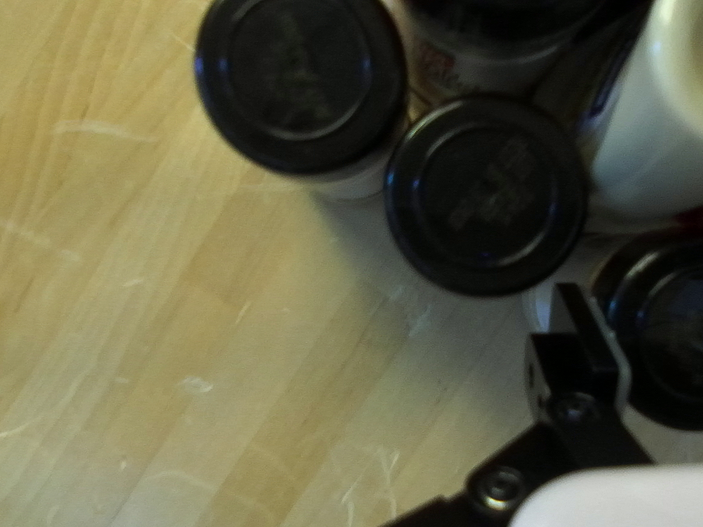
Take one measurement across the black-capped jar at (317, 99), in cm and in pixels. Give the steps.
True size ≈ 4.3 cm
Opposite edges: (202, 99), (405, 99)
Size in pixels = 405 − 202 = 203 px
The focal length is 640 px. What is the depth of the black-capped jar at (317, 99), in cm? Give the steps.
Depth = focal length × true size / size in pixels = 640 × 4.3 / 203 = 13.6 cm
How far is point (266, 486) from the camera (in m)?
0.26
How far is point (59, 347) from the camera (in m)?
0.25
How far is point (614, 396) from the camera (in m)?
0.13
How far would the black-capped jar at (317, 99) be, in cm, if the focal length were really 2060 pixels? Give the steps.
Depth = focal length × true size / size in pixels = 2060 × 4.3 / 203 = 43.6 cm
